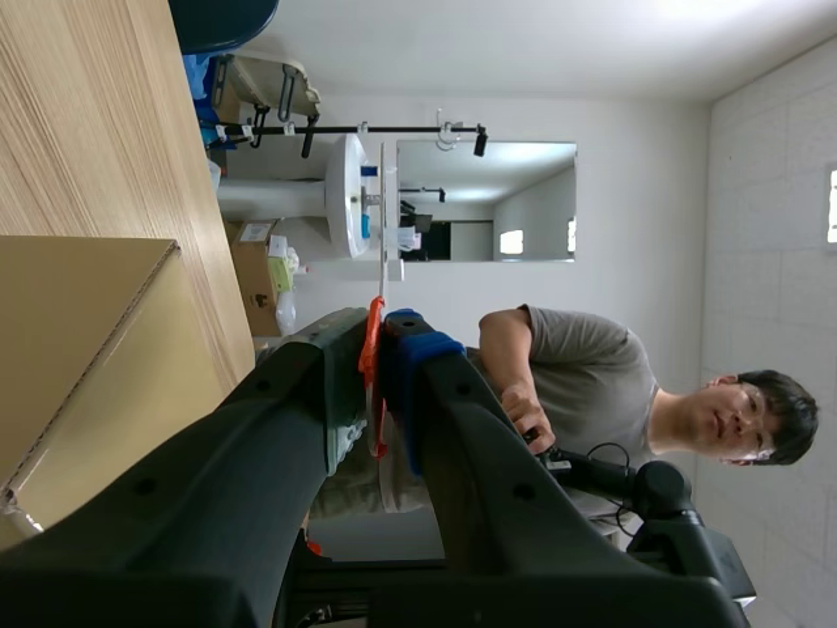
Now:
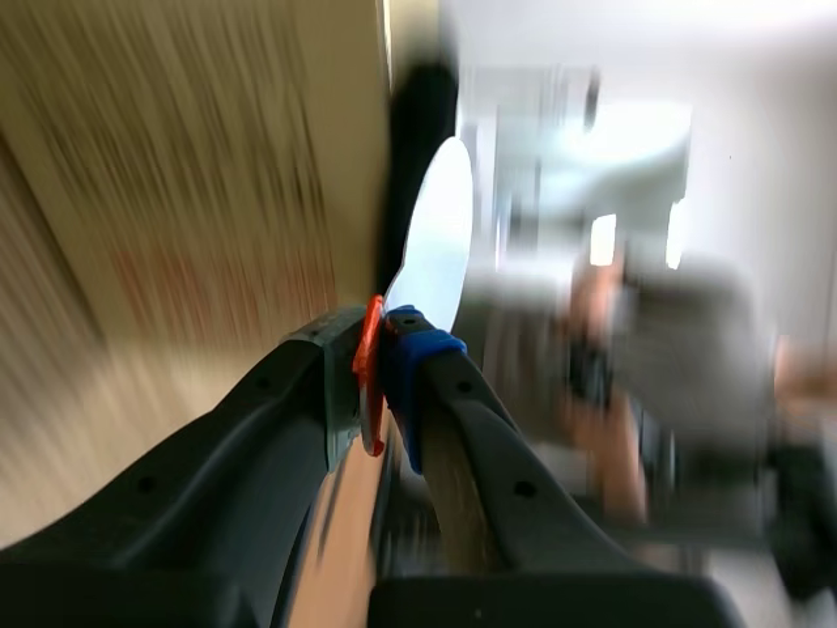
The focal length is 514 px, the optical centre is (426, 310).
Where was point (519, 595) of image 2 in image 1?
on the gripper
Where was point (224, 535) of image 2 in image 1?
on the gripper
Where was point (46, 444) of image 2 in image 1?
out of view
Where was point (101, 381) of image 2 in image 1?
out of view
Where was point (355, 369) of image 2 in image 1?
on the gripper
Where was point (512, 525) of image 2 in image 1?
on the gripper
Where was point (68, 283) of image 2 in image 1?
out of view
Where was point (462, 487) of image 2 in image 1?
on the gripper
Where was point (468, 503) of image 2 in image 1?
on the gripper
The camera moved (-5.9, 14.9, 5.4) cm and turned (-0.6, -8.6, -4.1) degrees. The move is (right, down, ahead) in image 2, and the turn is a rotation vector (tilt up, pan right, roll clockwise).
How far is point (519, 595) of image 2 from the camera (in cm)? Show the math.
Same point in image 1: it moves with the camera, so can't triangulate
Estimated depth ≈ 4.2 cm
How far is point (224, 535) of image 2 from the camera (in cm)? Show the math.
Same point in image 1: it moves with the camera, so can't triangulate
Estimated depth ≈ 6.5 cm
